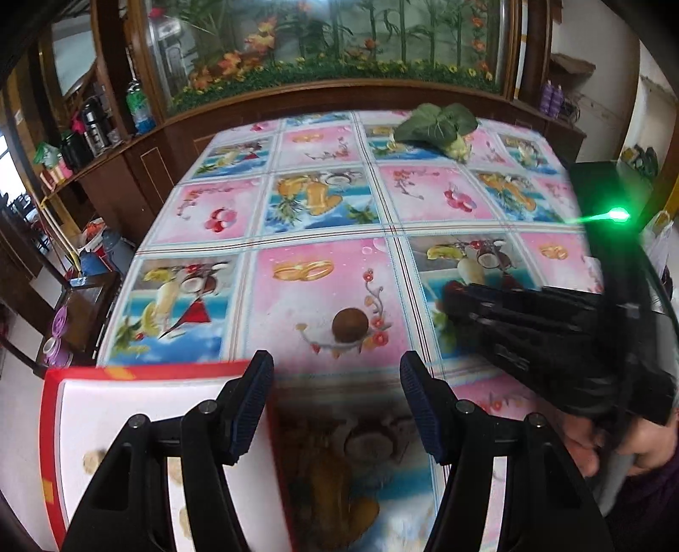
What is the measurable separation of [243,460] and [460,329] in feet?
0.589

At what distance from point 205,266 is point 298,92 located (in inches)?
41.05

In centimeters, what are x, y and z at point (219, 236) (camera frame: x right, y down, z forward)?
(-12.9, -5.6, 26.4)

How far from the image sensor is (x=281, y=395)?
0.166 metres

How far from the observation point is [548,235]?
245mm

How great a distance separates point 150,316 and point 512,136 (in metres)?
0.686

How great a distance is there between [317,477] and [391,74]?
4.451 ft

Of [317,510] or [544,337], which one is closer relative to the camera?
[544,337]

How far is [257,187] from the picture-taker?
0.318 m

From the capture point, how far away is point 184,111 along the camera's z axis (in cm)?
89.1

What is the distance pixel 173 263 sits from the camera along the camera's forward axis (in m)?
0.239

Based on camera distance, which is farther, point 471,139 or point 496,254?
point 471,139

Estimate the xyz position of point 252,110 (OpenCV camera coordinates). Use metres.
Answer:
(-0.377, -0.787, 0.931)

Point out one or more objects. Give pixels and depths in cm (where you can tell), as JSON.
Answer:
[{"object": "fruit-patterned tablecloth", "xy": [323, 204], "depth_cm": 28.5}, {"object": "red tray", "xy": [51, 408]}, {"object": "dark wooden cabinet", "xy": [340, 98], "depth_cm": 93.1}]

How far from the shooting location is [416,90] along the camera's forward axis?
90.0 cm

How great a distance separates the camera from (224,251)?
25.0cm

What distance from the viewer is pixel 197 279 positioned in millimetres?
229

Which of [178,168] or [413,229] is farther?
[178,168]
